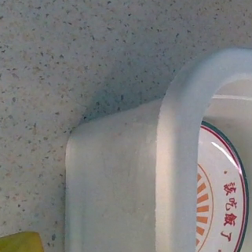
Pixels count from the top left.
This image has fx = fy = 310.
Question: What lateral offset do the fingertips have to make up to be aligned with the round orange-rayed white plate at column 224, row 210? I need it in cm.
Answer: 6.6 cm to the right, approximately.

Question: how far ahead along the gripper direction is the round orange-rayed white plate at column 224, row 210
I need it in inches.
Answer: 7.3 in forward.

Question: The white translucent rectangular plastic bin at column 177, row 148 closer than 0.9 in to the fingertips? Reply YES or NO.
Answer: NO

